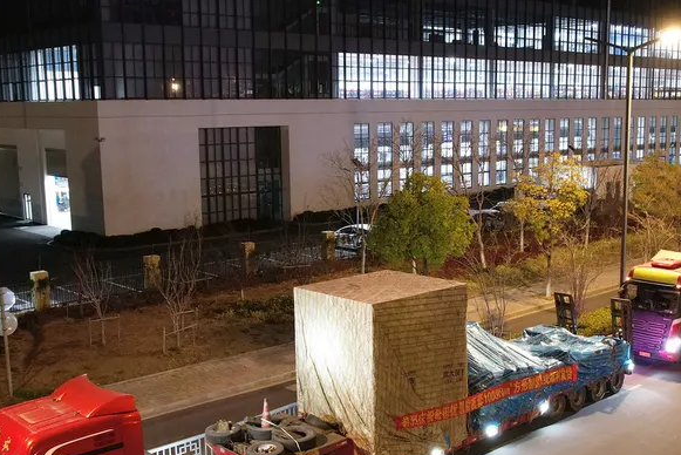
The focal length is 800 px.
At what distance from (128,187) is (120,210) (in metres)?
1.38

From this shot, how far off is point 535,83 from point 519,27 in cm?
499

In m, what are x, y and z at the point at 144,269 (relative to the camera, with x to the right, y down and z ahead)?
(-7.66, 1.64, 31.32)

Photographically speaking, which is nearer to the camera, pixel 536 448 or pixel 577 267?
pixel 536 448

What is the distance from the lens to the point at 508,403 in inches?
662

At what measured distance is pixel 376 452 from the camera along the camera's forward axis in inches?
564

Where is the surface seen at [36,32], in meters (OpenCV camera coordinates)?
(-18.62, -11.93, 49.82)

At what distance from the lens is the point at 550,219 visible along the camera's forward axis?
106ft

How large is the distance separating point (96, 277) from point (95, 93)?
17988mm

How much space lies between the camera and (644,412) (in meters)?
19.2

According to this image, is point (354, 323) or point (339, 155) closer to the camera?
point (354, 323)

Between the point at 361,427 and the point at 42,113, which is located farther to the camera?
the point at 42,113

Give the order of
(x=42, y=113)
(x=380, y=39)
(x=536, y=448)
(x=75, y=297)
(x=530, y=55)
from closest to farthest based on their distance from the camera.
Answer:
1. (x=536, y=448)
2. (x=75, y=297)
3. (x=42, y=113)
4. (x=380, y=39)
5. (x=530, y=55)

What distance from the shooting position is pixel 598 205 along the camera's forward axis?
4621cm

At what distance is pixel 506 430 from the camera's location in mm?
17704

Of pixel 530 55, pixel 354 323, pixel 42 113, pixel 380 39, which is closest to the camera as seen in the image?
pixel 354 323

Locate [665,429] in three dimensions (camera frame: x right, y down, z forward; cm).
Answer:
(734, 457, 1794)

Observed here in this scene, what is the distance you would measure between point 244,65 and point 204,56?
9.52ft

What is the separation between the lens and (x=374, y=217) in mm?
30442

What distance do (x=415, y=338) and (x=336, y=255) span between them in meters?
24.0

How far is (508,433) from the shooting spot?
1775cm

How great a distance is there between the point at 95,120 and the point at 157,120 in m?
3.63

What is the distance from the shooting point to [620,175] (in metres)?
48.9
